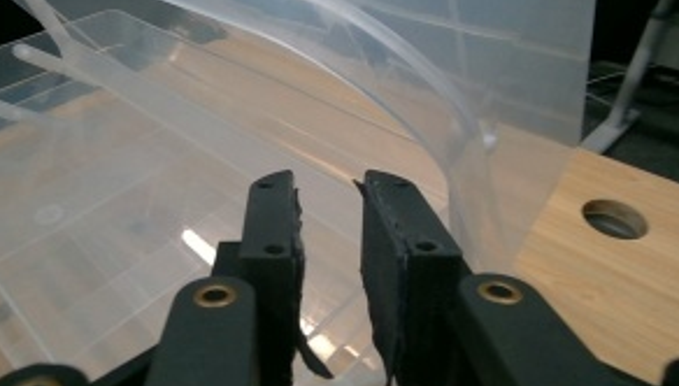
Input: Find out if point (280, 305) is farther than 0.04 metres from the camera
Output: Yes.
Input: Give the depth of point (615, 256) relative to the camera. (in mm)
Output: Approximately 414 millimetres.
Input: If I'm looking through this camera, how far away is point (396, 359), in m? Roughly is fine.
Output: Approximately 0.08 metres.
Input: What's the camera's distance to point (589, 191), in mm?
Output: Approximately 474 millimetres.
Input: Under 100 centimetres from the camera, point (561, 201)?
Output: Yes.
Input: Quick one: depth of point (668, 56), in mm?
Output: Approximately 1517 millimetres.
